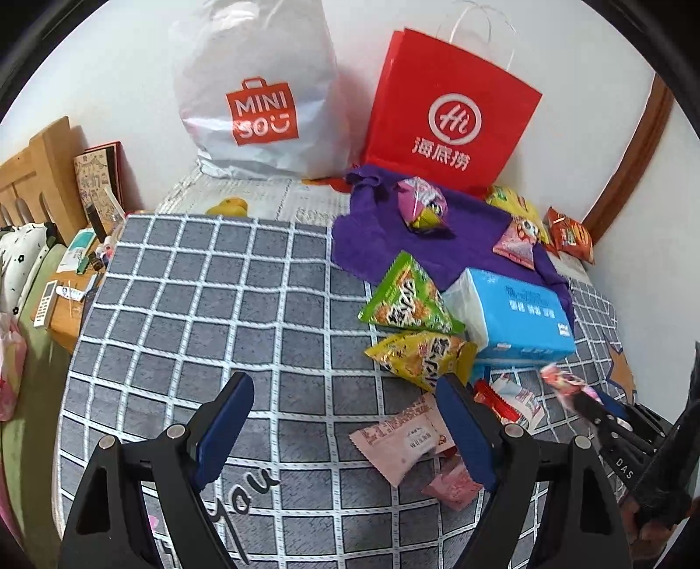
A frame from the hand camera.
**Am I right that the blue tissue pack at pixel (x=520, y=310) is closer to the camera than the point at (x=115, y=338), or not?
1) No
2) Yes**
1

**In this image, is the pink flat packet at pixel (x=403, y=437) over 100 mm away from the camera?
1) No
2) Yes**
2

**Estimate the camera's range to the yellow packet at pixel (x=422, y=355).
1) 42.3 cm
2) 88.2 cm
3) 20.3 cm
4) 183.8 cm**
3

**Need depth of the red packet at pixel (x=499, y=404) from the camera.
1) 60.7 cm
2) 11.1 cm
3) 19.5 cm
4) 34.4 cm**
3

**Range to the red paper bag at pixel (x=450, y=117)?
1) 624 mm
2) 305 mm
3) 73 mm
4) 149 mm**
2

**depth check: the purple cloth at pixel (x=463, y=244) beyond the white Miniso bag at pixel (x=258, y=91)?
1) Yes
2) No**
1

